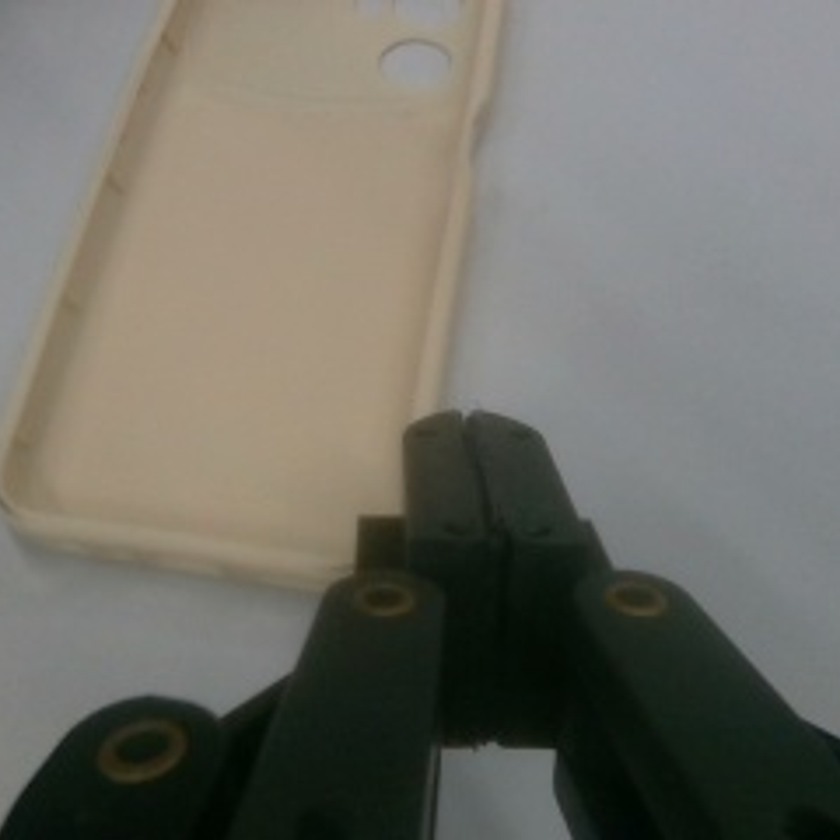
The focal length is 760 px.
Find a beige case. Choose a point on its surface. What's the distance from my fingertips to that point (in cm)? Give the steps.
Where the fingertips would meet: at (455, 463), depth ≈ 11.2 cm
Beige case: at (239, 355), depth ≈ 16.0 cm
Forward = object depth - fingertip depth = 16.0 - 11.2 = 4.8 cm
Right of the fingertips ≈ -4.1 cm
Down from the fingertips ≈ -2.0 cm
Distance = √(forward² + right² + down²) = √(4.8² + (-4.1)² + (-2.0)²) = 6.6 cm
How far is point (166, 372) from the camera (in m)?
0.160
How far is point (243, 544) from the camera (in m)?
0.143
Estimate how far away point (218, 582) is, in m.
0.143
